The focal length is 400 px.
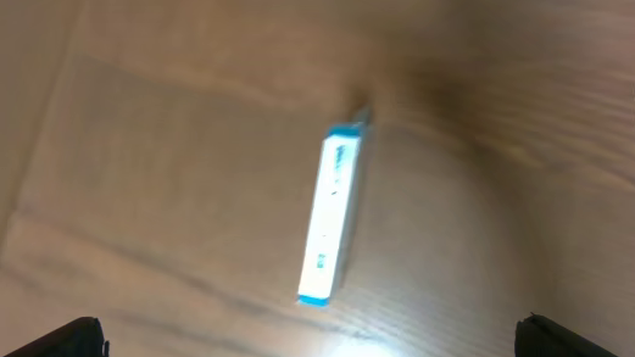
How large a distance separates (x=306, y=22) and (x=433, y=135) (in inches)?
6.58

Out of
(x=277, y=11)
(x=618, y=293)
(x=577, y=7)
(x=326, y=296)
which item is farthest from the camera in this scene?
(x=277, y=11)

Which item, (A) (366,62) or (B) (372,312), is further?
(A) (366,62)

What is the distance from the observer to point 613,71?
0.33 meters

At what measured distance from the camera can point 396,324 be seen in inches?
13.35

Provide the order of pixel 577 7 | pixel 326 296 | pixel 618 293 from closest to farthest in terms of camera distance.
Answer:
1. pixel 326 296
2. pixel 618 293
3. pixel 577 7

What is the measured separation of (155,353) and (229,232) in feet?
0.47

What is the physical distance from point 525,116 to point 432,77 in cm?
8.8

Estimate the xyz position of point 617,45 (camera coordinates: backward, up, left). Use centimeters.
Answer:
(-33.3, 11.2, -25.3)

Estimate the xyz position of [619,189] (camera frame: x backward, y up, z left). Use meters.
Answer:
(-0.318, -0.009, -0.248)

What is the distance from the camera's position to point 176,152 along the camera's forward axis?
40.5cm

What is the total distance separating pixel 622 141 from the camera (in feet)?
1.06

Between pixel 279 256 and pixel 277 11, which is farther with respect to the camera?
pixel 277 11

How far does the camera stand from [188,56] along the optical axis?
41.7 centimetres

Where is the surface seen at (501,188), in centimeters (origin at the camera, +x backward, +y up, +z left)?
(-33.7, -0.8, -15.8)

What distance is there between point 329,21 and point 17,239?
40.9 cm

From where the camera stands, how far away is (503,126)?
13.53 inches

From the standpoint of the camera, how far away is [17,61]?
0.47 metres

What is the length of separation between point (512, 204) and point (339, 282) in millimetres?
164

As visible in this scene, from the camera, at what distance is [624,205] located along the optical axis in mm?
315

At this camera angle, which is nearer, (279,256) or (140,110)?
(279,256)

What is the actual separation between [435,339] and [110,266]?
0.33 meters

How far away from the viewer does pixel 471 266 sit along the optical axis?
333 mm
